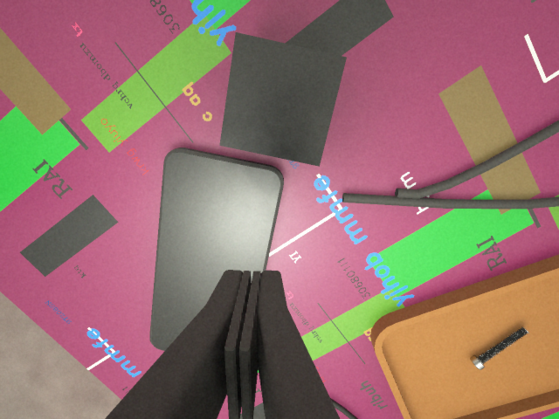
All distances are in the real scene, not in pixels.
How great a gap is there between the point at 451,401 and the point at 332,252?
0.16m

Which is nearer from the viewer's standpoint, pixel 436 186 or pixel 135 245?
pixel 436 186

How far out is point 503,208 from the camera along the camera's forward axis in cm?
19.0

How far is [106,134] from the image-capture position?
186mm

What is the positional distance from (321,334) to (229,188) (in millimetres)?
127

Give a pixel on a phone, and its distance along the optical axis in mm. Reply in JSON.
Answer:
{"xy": [208, 231], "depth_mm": 196}

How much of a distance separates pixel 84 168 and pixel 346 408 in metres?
0.26

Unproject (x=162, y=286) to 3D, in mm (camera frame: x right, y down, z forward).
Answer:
(-78, 51, 209)

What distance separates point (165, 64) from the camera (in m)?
0.17

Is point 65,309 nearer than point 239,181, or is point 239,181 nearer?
point 239,181

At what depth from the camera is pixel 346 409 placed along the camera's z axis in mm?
248

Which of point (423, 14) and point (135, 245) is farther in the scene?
point (135, 245)

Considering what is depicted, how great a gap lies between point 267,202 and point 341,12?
10.8 centimetres

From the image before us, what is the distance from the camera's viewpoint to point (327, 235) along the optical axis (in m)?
0.20

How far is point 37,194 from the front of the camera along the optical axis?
0.20 meters

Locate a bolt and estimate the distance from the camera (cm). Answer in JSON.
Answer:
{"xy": [497, 348], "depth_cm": 21.9}

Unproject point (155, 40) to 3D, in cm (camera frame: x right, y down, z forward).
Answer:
(-6.7, -9.1, 16.9)

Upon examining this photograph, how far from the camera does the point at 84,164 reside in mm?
192

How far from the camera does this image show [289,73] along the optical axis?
0.13m

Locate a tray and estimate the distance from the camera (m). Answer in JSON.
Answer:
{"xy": [468, 332], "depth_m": 0.221}

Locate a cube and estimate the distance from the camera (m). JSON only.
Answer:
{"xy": [280, 99], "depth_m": 0.134}
